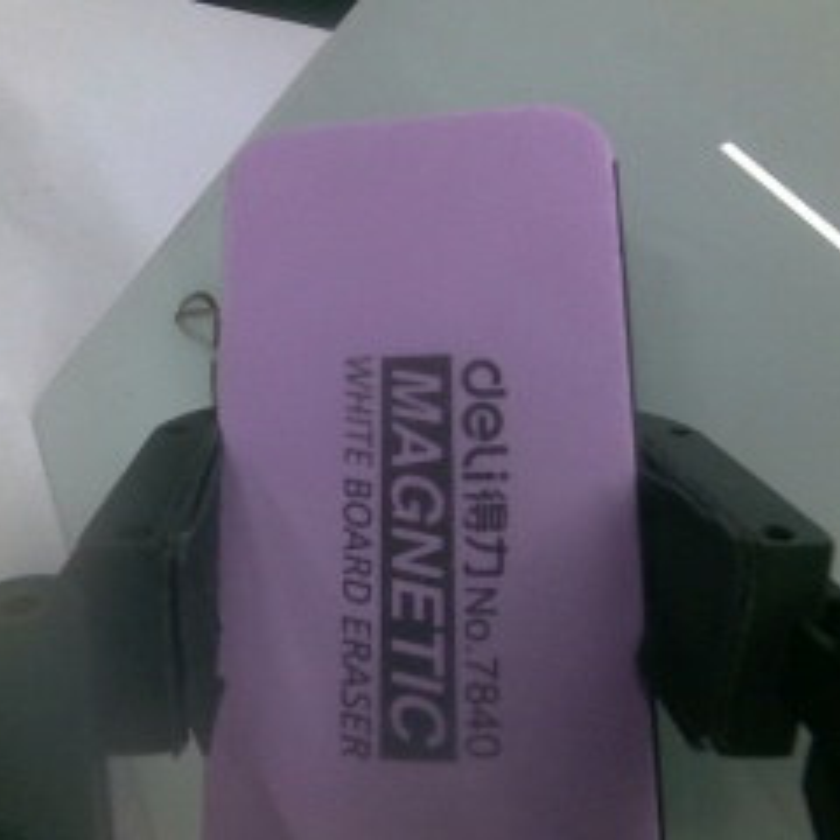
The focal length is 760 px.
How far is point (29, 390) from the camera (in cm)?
21.5
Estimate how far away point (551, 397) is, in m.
0.08
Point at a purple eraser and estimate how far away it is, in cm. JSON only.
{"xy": [435, 715], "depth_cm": 7.4}
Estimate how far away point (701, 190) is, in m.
0.11
